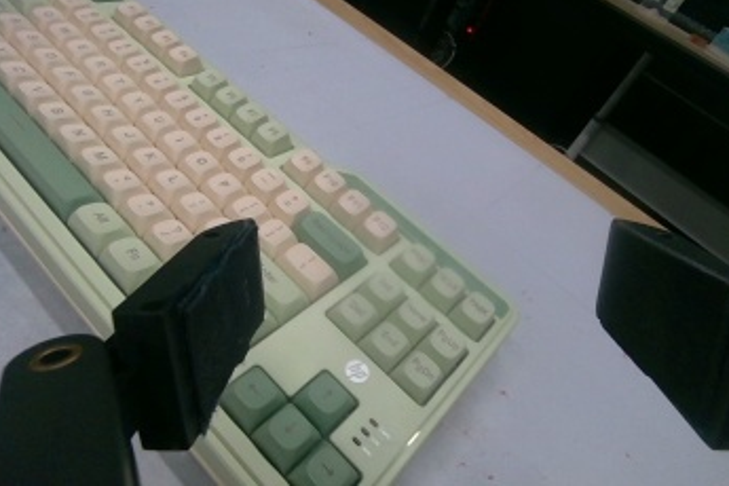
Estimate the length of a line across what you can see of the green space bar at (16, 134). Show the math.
Real size ≈ 1.9 cm
Edge pixels: (0, 149), (33, 120)
Apparent size = √((33 - 0)² + (149 - 120)²) = 44 px
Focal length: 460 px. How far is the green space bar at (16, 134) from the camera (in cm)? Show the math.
Distance = focal length × real size / apparent size = 460 × 1.9 / 44 = 19.9 cm
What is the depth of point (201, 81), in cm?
27.3
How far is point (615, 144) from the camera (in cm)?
158.3
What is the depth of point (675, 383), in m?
0.079
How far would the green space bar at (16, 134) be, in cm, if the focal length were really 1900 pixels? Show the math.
Distance = focal length × real size / apparent size = 1900 × 1.9 / 44 = 82.0 cm
